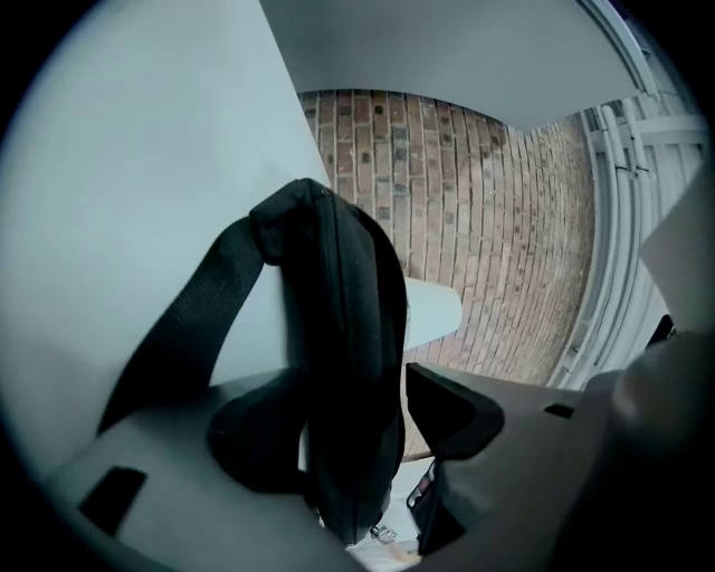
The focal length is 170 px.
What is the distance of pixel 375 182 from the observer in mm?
496

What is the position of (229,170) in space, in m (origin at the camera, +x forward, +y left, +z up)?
(0.066, 0.068, 0.060)

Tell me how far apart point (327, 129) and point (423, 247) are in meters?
0.52

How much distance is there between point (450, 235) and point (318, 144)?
54.7cm

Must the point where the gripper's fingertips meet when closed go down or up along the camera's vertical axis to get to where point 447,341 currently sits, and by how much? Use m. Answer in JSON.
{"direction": "down", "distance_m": 0.202}

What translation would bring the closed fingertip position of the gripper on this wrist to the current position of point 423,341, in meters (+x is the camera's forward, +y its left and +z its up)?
(0.328, -0.172, -0.107)

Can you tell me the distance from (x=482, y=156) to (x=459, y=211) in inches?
10.13

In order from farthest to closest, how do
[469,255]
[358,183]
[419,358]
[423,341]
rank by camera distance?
[419,358] > [469,255] > [358,183] > [423,341]

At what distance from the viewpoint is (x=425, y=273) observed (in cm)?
58.5

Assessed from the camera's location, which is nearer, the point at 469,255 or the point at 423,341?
the point at 423,341

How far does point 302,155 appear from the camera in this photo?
18.6 centimetres

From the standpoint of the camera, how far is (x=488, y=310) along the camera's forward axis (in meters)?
0.64

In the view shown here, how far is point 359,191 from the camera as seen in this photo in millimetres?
503

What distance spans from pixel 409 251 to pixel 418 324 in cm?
27.2

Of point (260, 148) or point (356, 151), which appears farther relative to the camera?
point (356, 151)

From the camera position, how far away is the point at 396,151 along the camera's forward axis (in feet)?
1.53

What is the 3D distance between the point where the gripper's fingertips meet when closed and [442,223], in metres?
0.58

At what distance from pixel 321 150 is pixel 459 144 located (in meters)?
0.49

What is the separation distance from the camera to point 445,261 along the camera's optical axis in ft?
1.89

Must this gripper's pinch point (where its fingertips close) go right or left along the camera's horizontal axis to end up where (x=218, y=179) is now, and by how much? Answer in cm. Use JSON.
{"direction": "left", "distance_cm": 7.5}

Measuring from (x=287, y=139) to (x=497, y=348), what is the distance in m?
1.10

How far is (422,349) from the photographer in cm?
67.7

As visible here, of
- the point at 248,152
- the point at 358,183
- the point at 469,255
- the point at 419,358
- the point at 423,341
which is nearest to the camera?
the point at 248,152

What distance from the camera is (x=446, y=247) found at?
0.56 m

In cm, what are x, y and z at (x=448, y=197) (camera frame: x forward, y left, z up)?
(51.3, -31.3, 30.3)

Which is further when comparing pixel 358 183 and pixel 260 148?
pixel 358 183

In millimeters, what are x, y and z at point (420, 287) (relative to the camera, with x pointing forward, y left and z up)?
(425, -161, -11)
